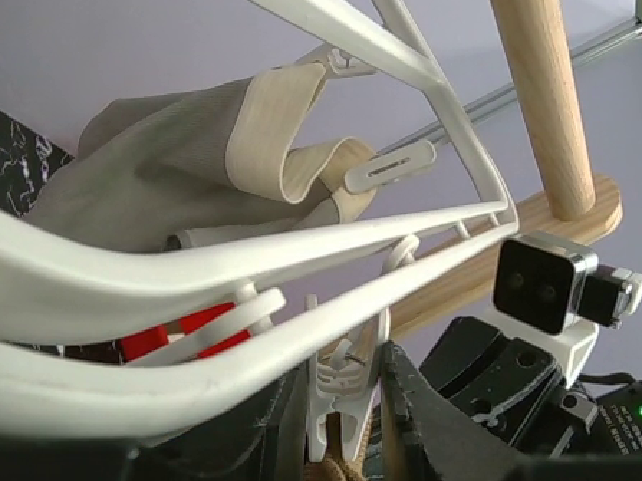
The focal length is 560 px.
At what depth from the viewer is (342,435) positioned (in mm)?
169

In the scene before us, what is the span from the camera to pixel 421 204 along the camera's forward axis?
108.2 cm

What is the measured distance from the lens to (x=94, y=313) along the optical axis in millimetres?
84

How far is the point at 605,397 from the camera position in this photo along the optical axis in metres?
0.291

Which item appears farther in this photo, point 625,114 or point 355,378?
point 625,114

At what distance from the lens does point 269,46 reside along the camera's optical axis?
0.844 meters

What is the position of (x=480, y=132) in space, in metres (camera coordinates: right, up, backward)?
(0.309, 0.207, -1.084)

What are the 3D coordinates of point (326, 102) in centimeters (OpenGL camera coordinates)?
(1.1, 23.2, -97.2)

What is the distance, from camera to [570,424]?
0.235 meters

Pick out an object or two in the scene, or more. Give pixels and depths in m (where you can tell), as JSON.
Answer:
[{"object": "grey-beige cloth", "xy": [164, 167]}, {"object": "white dangling clip", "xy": [348, 382], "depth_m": 0.158}]

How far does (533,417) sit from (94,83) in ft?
2.534

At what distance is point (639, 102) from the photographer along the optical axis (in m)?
0.977

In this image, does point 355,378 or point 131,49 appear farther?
point 131,49

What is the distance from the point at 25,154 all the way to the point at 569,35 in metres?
0.921

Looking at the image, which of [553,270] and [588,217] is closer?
[553,270]

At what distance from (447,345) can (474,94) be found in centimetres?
92.2

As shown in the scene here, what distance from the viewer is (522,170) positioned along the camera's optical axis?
3.349 ft

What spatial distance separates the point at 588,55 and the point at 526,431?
0.998m
